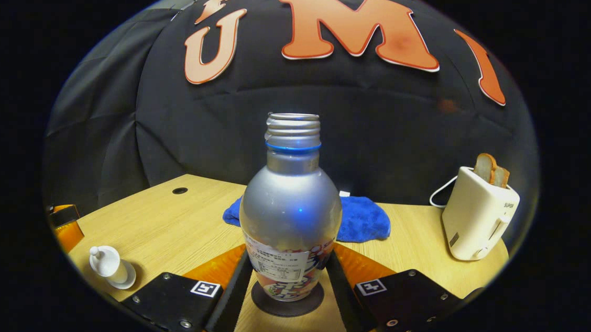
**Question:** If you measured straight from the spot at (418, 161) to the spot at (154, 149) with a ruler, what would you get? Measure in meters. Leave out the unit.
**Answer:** 0.776

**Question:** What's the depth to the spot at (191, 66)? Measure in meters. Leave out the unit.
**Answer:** 0.324

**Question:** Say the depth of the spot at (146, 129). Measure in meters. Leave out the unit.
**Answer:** 0.415

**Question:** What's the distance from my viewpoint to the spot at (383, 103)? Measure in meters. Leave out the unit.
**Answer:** 0.235

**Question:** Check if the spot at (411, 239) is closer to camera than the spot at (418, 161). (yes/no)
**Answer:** Yes

